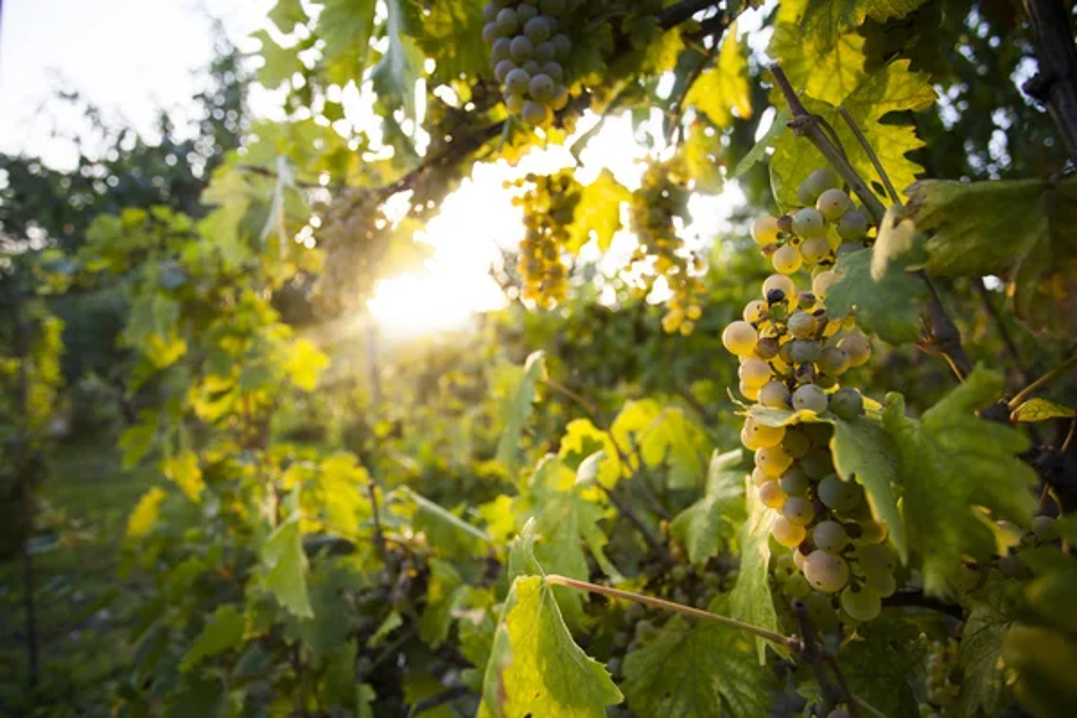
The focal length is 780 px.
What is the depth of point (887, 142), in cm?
39.7
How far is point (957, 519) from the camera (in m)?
0.274
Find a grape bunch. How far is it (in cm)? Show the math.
Location: (805, 458)
Opposite edges: (776, 275), (837, 627)
Apparent size = √((837 - 776)² + (627 - 275)²) = 357 px
Physical size ≈ 14.7 cm
Depth = focal length × physical size / apparent size = 780 × 14.7 / 357 = 32.1 cm
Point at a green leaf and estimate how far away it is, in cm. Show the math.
Location: (957, 476)
Opposite edges: (946, 591), (977, 368)
Apparent size = √((977 - 946)² + (591 - 368)²) = 225 px
Physical size ≈ 8.0 cm
Depth = focal length × physical size / apparent size = 780 × 8.0 / 225 = 27.7 cm
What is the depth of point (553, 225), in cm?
64.1
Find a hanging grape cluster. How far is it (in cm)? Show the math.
Location: (666, 243)
Opposite edges: (652, 162), (684, 334)
Apparent size = √((684 - 652)² + (334 - 162)²) = 175 px
Physical size ≈ 14.1 cm
Depth = focal length × physical size / apparent size = 780 × 14.1 / 175 = 62.8 cm
